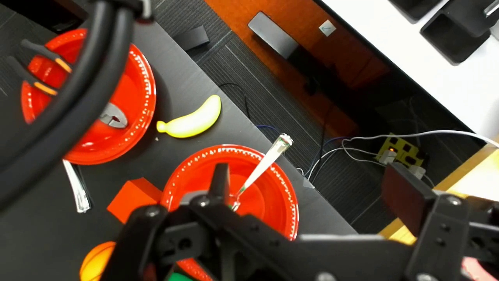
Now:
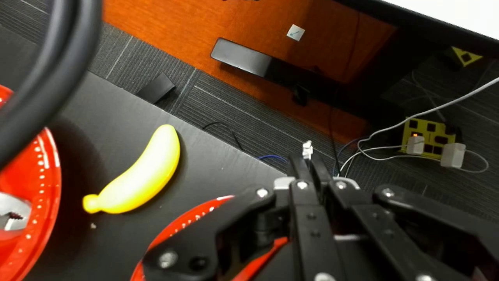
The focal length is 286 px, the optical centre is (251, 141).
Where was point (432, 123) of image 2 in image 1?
[409, 144]
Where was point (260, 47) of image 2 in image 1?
[292, 30]
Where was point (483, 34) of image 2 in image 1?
[435, 99]
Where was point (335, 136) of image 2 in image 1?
[327, 129]
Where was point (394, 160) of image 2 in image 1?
[367, 163]
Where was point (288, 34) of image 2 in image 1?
[320, 27]
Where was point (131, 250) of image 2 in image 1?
[174, 159]
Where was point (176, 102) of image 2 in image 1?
[206, 54]
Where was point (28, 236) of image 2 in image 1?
[131, 133]
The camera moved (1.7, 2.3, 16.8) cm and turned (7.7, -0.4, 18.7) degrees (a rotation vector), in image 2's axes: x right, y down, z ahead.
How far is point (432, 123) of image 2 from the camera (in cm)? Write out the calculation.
In image 1: (409, 144)
Lens distortion: small
Without the rotation = (409, 144) rotated by (-7.7, 0.4, -18.7) degrees = (410, 131)
Parallax in x = 410 - 432 = -22 px
Pixels from centre = 410 - 251 = 159 px
Depth = (focal length · move right - pixels from centre · move ahead) / parallax = (286 · 1.7 - 159 · 16.8) / (-22) = (486.2 - 2671.2) / (-22) = -2185 / (-22) = 99.3 cm
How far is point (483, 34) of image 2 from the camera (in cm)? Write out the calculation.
In image 1: (435, 99)
Lens distortion: small
Without the rotation = (435, 99) rotated by (-7.7, 0.4, -18.7) degrees = (417, 81)
Parallax in x = 417 - 483 = -66 px
Pixels from centre = 417 - 251 = 166 px
Depth = (focal length · move right - pixels from centre · move ahead) / parallax = (286 · 1.7 - 166 · 16.8) / (-66) = (486.2 - 2788.8) / (-66) = -2302.6 / (-66) = 34.9 cm
